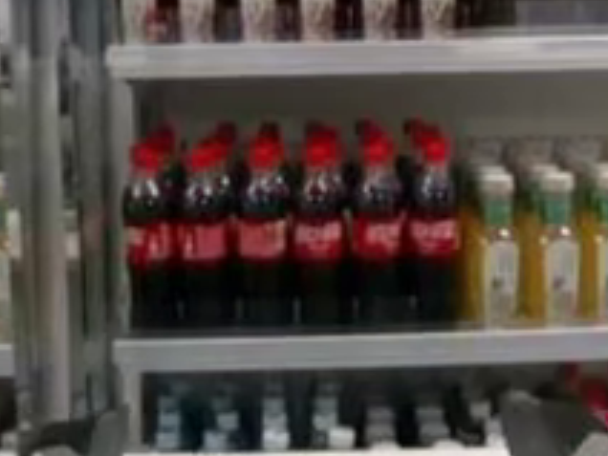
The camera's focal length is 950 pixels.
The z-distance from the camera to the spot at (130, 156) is 50 inches.
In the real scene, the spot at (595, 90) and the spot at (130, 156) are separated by 29 inches, point to point.
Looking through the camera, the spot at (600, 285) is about 46 inches away.
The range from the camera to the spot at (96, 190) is 47 inches.
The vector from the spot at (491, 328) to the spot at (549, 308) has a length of 3 inches.
